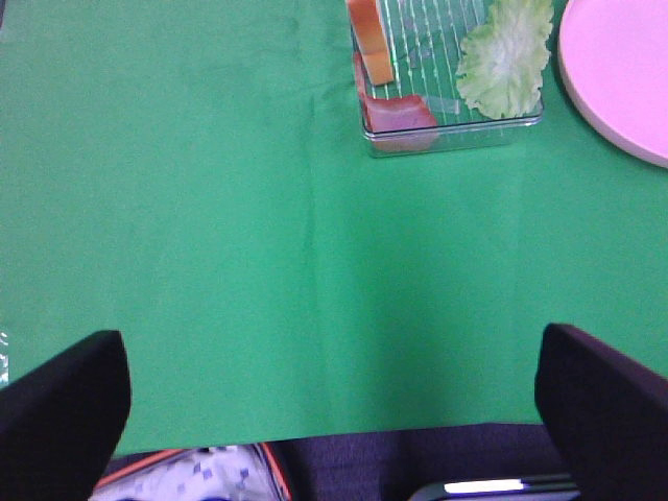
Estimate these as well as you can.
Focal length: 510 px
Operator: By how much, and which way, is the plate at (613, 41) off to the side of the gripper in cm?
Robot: right: 23.2
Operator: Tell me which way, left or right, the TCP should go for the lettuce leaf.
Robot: right
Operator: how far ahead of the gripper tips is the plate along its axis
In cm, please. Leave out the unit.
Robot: 34.1
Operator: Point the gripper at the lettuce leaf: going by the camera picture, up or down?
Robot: up
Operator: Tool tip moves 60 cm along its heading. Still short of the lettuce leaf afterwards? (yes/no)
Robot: No
